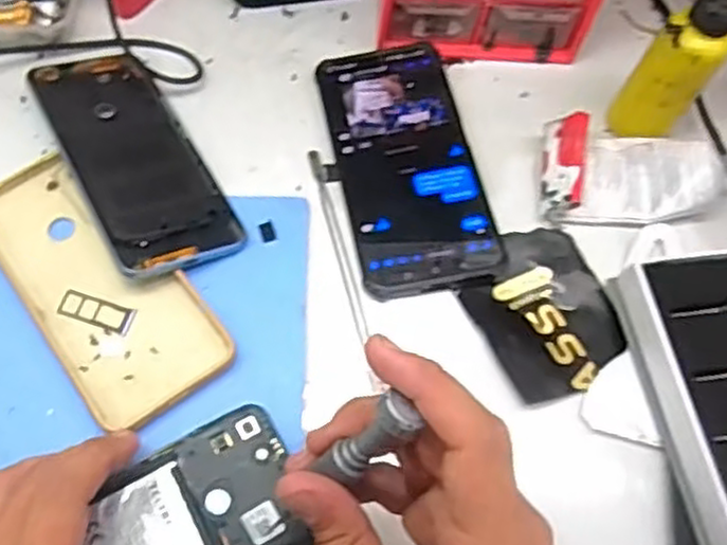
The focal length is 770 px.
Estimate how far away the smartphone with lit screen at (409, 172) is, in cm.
45.1
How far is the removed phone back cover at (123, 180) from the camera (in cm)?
45.0
